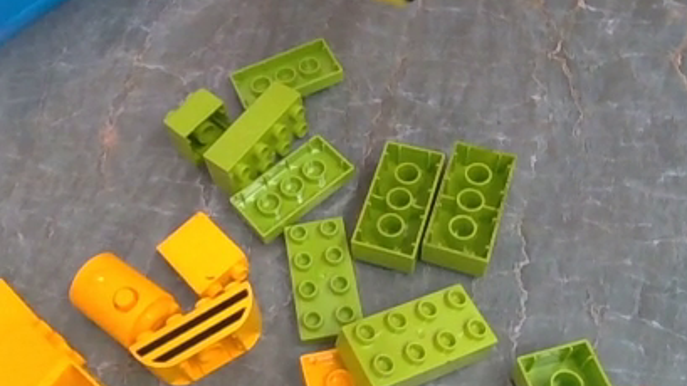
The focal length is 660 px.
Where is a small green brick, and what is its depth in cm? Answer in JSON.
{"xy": [393, 349], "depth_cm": 28.8}
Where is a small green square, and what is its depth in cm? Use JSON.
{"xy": [561, 381], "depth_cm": 28.3}
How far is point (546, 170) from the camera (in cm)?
35.6
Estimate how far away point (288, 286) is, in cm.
34.5
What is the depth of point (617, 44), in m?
0.39
